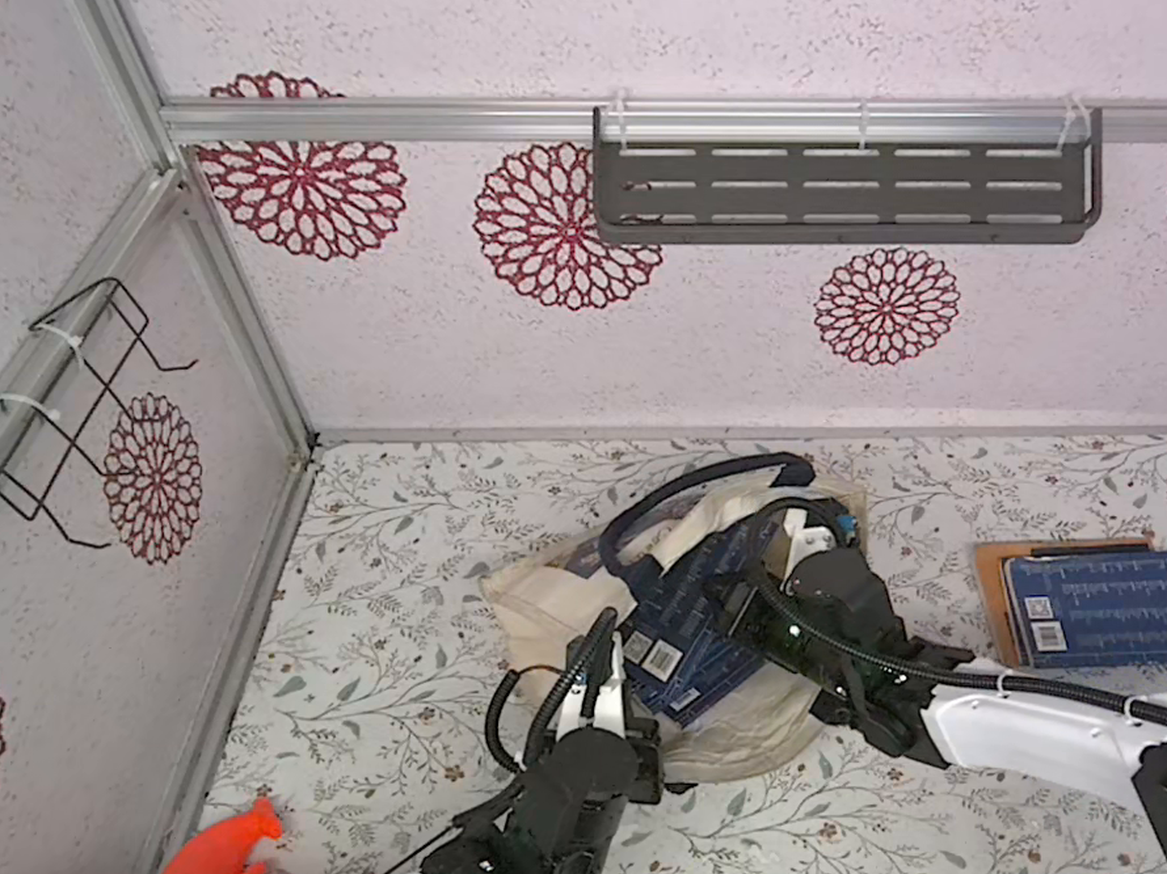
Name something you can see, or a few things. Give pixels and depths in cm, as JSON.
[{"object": "blue grid cover book", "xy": [1068, 611], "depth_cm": 102.8}]
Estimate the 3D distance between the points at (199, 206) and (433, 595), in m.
0.464
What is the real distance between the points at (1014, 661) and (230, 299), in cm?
93.6
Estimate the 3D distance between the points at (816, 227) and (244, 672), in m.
0.752
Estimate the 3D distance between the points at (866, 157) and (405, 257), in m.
0.509
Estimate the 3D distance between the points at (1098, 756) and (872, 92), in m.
0.680
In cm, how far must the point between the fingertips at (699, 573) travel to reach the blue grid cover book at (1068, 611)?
41.4
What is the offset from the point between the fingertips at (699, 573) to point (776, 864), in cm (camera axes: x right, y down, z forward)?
7.0, 26.5, 0.4
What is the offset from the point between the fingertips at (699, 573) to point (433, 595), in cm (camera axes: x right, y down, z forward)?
-29.9, 3.4, 19.6
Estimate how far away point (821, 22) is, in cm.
89.3
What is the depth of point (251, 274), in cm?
109.0
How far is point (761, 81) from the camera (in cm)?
93.2
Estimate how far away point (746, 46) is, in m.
0.911
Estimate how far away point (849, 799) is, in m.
0.934
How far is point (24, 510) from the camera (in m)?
0.719
